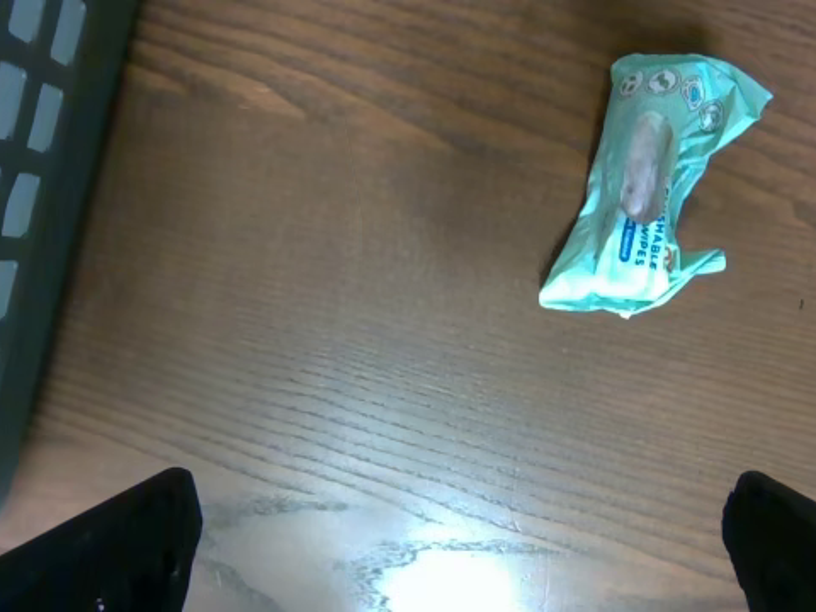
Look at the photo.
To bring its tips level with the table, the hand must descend 176 mm.
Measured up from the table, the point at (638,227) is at 41 mm.
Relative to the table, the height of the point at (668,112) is 44 mm.
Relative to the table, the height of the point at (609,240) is 40 mm.
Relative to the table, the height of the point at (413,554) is 0 mm.
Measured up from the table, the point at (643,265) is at 41 mm.
